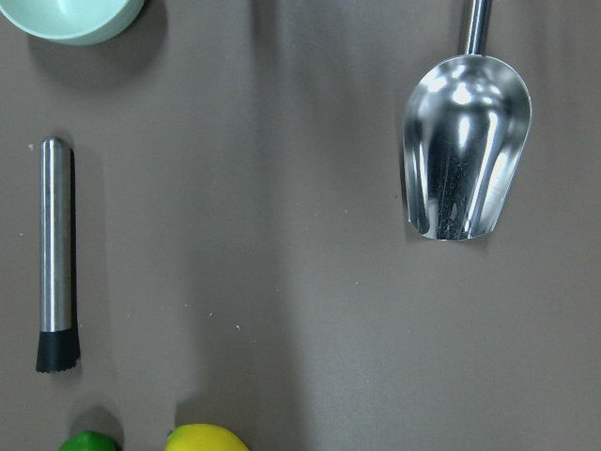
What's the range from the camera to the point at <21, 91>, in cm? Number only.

40.5

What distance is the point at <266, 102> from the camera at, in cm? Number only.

38.7

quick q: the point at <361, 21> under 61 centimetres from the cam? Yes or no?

yes

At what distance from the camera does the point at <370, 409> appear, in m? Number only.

0.379

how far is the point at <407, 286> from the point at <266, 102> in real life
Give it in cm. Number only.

20.4

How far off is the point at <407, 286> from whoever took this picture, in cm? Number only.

37.7

